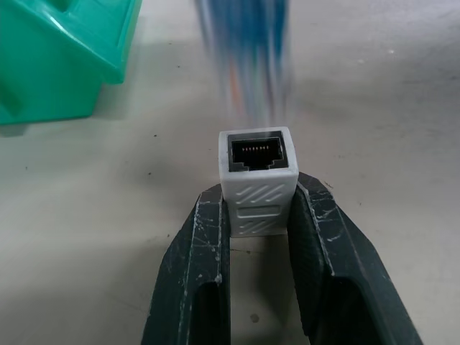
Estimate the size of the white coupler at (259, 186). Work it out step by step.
Real span: about 3.5 cm
Edge pixels: (255, 129), (263, 235)
Span in the image = sqrt((263 - 255)^2 + (235 - 129)^2) = 106 px
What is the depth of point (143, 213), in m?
0.105
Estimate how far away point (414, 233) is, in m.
0.093
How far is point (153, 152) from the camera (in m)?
0.124
